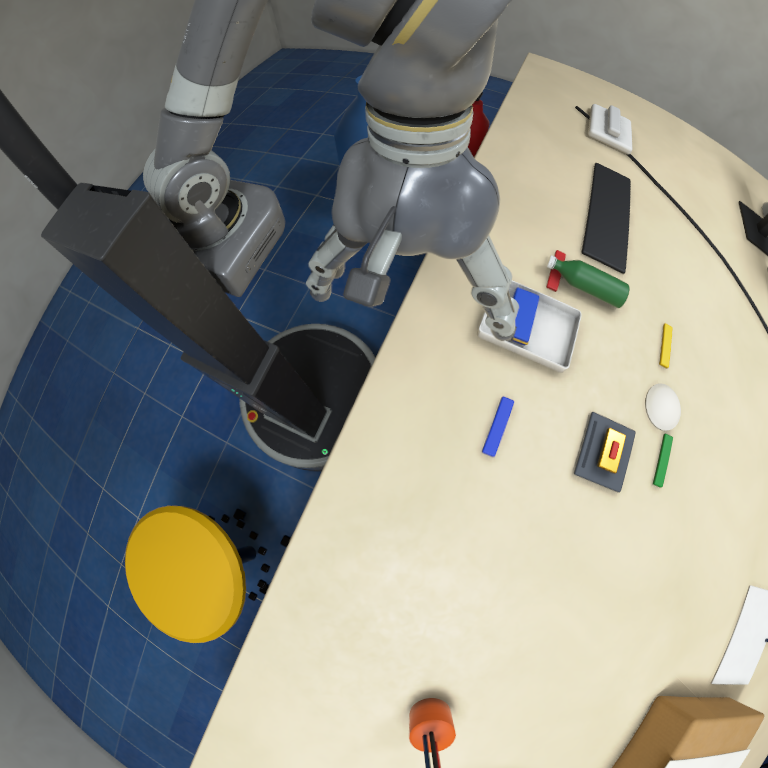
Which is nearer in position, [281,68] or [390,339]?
[390,339]

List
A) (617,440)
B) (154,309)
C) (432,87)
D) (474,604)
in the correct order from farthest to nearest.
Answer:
(617,440), (474,604), (154,309), (432,87)

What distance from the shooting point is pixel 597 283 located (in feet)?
2.61

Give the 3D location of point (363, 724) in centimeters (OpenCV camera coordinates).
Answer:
(-4.4, 73.7, 58.8)

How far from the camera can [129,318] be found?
192.6 cm

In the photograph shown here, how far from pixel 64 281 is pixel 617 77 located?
15.266ft

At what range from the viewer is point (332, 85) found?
8.293 ft

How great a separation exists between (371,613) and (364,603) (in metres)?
0.03

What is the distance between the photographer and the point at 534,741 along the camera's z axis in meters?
0.55

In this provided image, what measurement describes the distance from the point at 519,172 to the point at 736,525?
3.943 feet

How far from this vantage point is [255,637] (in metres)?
0.66

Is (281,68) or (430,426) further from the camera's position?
(281,68)

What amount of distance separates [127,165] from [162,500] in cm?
254.8

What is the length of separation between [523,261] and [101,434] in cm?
220.8

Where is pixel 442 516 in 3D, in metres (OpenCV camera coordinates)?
(0.117, 0.265, 0.723)

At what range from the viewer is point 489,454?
2.441 ft

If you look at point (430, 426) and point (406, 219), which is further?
point (430, 426)

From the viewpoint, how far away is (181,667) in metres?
1.36

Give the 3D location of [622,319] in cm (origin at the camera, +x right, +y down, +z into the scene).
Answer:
(61.1, -16.5, 83.2)

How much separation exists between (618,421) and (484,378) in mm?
341

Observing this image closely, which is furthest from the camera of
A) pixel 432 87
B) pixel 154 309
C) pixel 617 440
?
pixel 617 440

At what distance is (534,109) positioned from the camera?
3.592 feet

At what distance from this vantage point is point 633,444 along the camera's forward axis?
742mm
